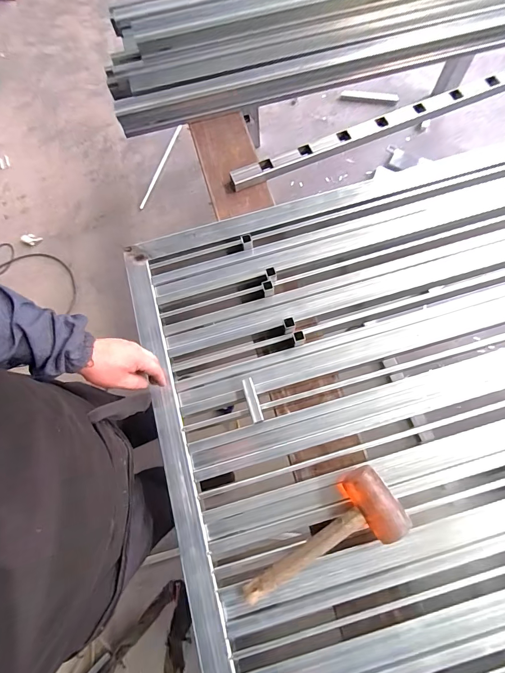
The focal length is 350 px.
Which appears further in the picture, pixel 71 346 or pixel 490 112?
pixel 490 112

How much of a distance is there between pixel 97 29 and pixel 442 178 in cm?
240.5

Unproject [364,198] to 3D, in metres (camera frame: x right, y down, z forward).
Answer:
(0.266, -0.327, 0.818)

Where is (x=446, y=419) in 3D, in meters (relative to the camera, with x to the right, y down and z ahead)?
(0.362, 0.155, 0.644)

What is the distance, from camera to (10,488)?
0.24 m

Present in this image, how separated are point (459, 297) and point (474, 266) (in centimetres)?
8.5

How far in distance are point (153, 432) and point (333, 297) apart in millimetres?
764

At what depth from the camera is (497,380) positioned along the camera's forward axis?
665 mm

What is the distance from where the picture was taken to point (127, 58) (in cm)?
203.1

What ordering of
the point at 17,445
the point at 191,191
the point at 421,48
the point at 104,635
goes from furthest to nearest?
the point at 191,191
the point at 104,635
the point at 421,48
the point at 17,445

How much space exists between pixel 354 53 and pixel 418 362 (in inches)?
37.52

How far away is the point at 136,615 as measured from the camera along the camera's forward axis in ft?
3.98

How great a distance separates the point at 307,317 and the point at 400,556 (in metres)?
0.45

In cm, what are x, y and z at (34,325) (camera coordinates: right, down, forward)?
(-28.3, -1.5, 44.8)

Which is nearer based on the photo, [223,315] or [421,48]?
[223,315]

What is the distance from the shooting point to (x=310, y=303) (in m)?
0.73

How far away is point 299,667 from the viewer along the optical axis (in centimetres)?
54.7

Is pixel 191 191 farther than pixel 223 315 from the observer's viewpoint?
Yes

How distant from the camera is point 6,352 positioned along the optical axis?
42.6 centimetres

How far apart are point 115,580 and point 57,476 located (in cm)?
29.4

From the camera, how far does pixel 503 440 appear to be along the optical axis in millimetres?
632

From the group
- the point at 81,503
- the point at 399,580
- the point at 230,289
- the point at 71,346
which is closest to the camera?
the point at 81,503

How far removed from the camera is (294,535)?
594mm
